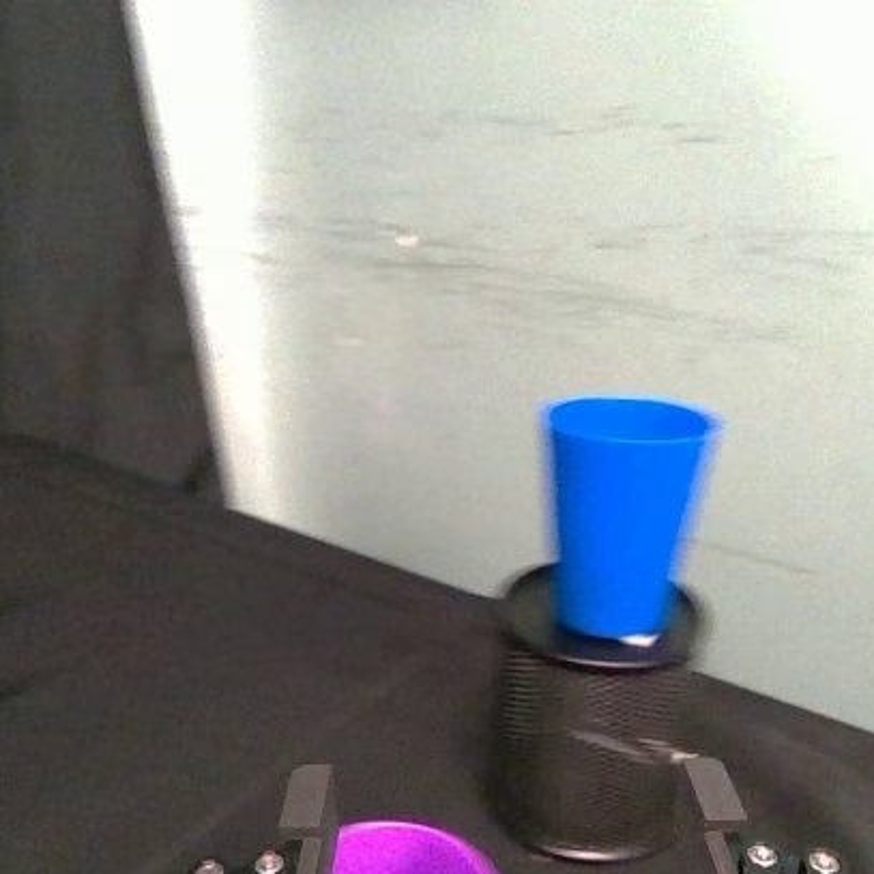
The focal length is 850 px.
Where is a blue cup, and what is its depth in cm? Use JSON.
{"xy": [625, 452], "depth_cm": 28.6}
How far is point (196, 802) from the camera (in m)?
0.37
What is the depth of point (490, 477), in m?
0.86
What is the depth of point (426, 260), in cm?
82.6
